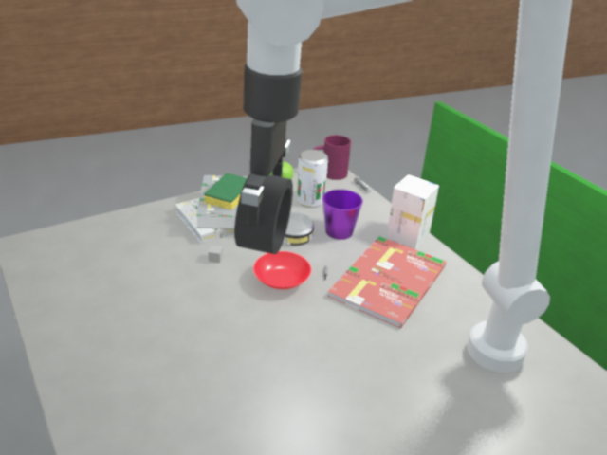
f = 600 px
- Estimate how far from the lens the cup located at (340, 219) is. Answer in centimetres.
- 128 cm from the camera.
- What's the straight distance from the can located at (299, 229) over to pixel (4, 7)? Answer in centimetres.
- Approximately 262 cm.
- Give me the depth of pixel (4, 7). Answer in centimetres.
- About 309 cm from the camera.
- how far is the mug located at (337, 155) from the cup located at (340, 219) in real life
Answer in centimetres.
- Just about 27 cm.
